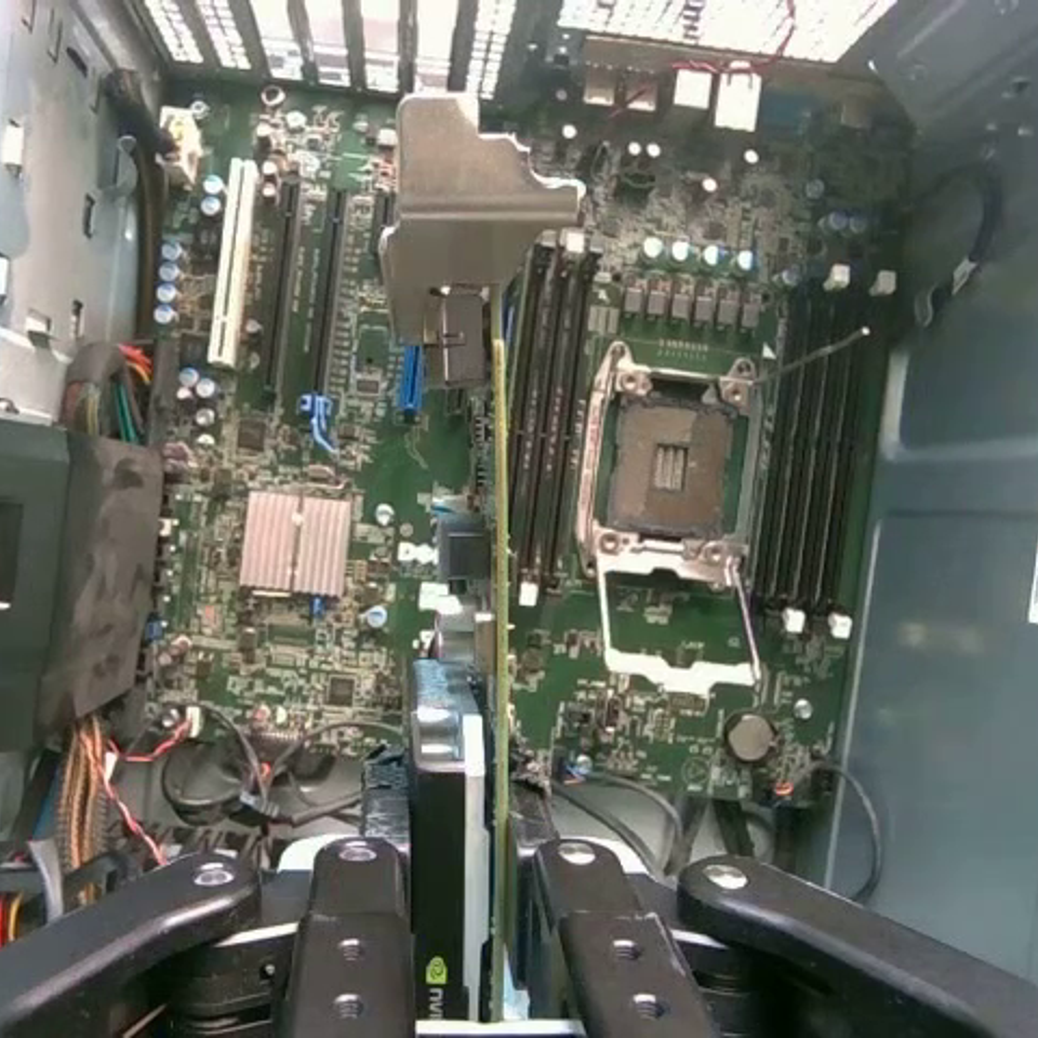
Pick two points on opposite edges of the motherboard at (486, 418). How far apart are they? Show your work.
True span ~ 30.4 cm
Edge pixels: (176, 390), (870, 453)
Span in the image = sqrt((870 - 176)**2 + (453 - 390)**2) = 697 px
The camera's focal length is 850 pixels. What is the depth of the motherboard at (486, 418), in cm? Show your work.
Depth = focal length * true span / span in the image = 850 * 30.4 / 697 = 37.1 cm
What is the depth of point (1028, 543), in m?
0.279
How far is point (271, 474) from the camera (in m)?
0.371
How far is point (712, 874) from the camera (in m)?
0.100
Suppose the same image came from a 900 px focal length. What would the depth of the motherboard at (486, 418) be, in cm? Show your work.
Depth = focal length * true span / span in the image = 900 * 30.4 / 697 = 39.3 cm
